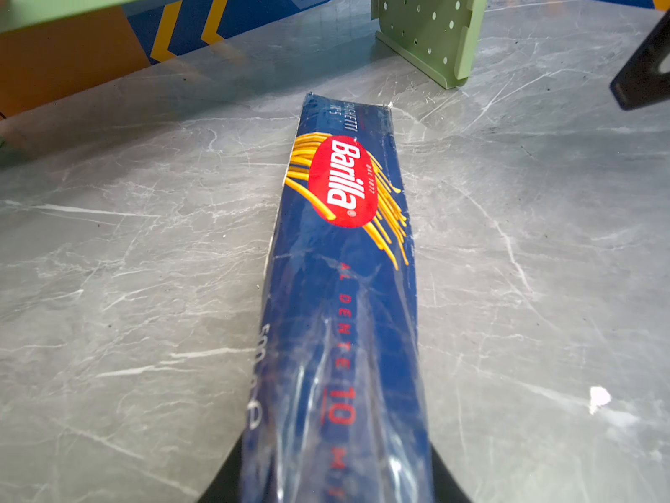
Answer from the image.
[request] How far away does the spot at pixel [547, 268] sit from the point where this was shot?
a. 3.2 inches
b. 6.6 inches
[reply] b
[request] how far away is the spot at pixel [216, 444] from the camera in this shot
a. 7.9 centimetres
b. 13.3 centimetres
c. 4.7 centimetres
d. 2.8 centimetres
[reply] b
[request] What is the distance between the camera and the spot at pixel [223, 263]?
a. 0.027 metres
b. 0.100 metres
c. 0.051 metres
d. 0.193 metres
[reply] d
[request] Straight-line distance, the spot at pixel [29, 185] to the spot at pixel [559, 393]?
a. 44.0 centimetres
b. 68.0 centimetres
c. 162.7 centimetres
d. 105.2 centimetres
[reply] a
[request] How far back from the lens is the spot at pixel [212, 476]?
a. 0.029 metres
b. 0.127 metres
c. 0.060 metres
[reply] b
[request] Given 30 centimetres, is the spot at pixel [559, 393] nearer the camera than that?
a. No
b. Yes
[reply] b
